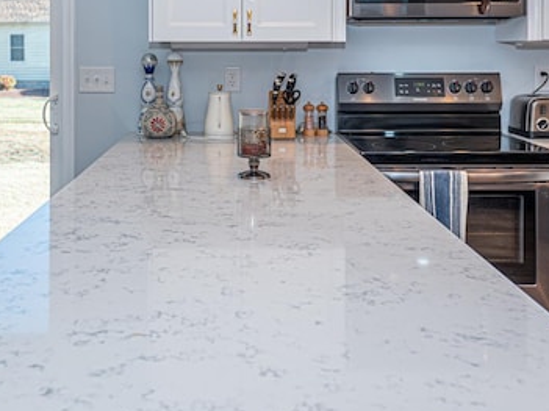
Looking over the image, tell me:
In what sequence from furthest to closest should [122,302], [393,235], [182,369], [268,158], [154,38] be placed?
[154,38], [268,158], [393,235], [122,302], [182,369]

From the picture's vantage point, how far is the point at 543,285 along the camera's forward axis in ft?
11.7

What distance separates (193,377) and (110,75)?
134 inches

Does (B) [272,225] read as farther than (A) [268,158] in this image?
No

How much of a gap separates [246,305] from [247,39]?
9.04 ft

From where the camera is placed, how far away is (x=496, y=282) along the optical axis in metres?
1.28

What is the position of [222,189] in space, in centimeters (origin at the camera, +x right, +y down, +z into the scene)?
(-12, -4, 226)

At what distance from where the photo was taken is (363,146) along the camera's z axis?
379cm

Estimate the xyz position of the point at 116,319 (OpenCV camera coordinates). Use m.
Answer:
(-0.17, 0.12, 1.08)

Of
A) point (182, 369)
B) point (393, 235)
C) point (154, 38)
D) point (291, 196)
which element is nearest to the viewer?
point (182, 369)

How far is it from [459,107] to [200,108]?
1.07 metres

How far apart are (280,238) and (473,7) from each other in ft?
8.04

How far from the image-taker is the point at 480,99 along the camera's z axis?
413 cm

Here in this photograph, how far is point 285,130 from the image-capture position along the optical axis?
12.7 ft

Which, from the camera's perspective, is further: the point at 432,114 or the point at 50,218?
the point at 432,114

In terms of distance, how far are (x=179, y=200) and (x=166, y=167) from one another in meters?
0.74

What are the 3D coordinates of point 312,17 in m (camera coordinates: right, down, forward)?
(0.14, -0.71, 3.79)

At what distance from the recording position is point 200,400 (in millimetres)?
808

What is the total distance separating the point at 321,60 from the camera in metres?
4.19

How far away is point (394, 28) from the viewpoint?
4.18 m

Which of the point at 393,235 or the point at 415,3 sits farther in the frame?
the point at 415,3

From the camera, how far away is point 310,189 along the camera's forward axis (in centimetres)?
225

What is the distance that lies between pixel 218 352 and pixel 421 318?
26 cm
